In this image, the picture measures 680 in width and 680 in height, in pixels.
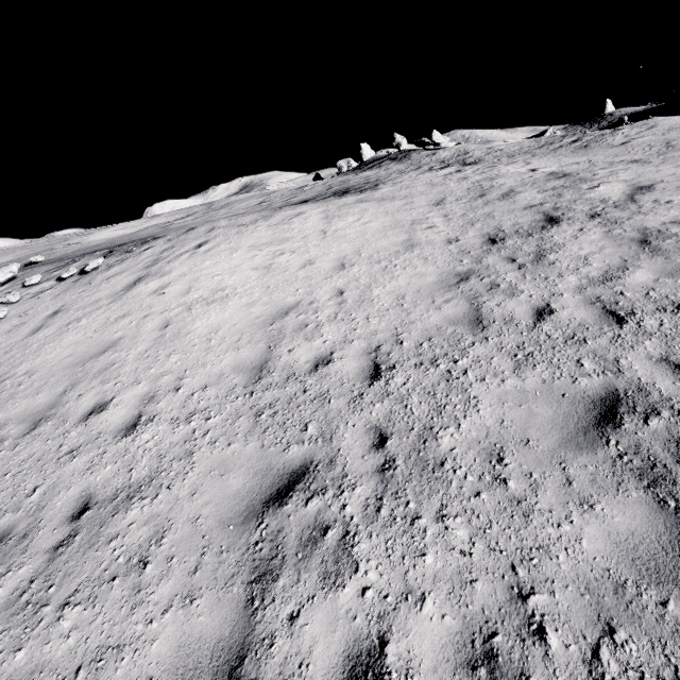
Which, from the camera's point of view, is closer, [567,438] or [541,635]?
[541,635]

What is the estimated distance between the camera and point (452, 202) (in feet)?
41.6

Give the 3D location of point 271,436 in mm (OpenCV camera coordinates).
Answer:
(-1003, 1407, 4977)

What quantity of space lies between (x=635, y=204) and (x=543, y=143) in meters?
22.7

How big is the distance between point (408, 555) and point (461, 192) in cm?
1398

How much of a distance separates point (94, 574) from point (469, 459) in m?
4.50

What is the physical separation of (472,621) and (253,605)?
79.3 inches

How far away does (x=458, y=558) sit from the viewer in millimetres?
3289

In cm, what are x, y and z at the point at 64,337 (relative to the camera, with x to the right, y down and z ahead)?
(-679, -7, 838)

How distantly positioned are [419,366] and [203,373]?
3.95 meters

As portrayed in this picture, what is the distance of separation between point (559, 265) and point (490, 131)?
274ft

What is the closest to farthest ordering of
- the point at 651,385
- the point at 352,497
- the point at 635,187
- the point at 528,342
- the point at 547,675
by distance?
the point at 547,675 < the point at 352,497 < the point at 651,385 < the point at 528,342 < the point at 635,187

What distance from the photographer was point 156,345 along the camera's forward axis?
7.32 m

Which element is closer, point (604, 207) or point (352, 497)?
point (352, 497)

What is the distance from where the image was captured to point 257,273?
9.43 meters

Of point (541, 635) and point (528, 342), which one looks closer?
point (541, 635)

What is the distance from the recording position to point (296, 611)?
3189 mm

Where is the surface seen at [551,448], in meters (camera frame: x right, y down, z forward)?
(2.49, 1.28, 3.99)

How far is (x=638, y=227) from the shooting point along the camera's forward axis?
8.34 metres

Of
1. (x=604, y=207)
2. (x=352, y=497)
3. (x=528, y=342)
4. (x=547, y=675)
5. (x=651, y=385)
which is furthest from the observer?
(x=604, y=207)

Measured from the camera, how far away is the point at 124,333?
26.2ft

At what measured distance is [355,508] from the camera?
12.7ft

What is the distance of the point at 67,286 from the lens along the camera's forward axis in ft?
35.9
